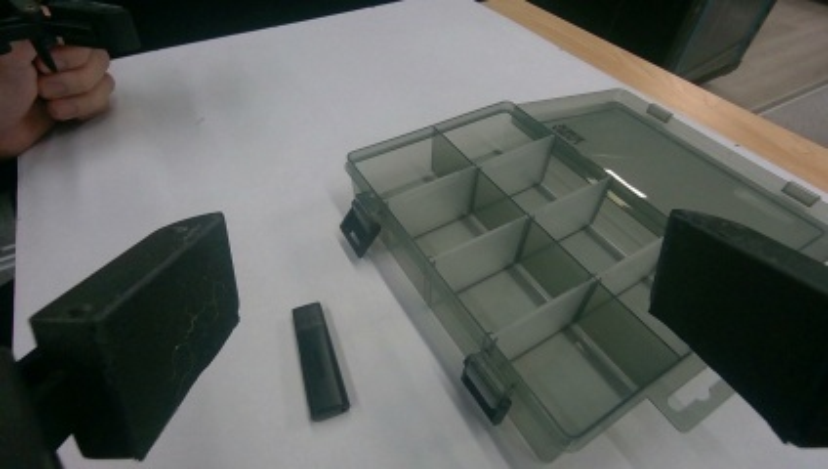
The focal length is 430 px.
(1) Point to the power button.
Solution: There isn't a power button in this view.
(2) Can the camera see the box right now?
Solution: yes
